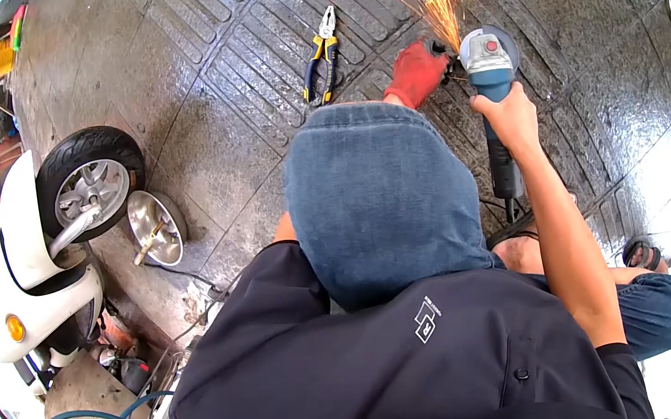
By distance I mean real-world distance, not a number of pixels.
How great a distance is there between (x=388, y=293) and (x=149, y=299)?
4.024 ft

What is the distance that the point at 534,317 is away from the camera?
0.214 m

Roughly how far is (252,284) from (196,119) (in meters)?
0.560

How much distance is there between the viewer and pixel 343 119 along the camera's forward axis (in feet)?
0.544

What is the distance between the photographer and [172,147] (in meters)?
0.684

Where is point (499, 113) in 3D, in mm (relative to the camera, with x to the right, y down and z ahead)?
(223, -134, 334)

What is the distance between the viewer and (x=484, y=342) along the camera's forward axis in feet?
0.629

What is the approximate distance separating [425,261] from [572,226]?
0.731ft

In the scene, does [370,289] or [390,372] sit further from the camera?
[370,289]

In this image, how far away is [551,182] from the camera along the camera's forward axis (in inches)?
10.89

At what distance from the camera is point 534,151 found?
11.60 inches

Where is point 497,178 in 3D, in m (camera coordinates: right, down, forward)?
(0.249, -0.047, 0.391)

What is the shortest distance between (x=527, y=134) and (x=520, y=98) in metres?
0.066

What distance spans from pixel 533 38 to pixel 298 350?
61.2cm

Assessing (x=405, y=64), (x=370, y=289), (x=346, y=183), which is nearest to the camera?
(x=346, y=183)

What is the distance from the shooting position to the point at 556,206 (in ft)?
0.881

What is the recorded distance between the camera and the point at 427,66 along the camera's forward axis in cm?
35.4

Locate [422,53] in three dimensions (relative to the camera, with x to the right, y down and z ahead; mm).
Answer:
(119, -226, 357)

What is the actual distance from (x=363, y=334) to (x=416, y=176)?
0.324ft

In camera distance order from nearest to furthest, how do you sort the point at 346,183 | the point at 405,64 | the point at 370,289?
the point at 346,183, the point at 370,289, the point at 405,64

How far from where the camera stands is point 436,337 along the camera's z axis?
19.1 cm

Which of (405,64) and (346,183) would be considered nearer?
(346,183)
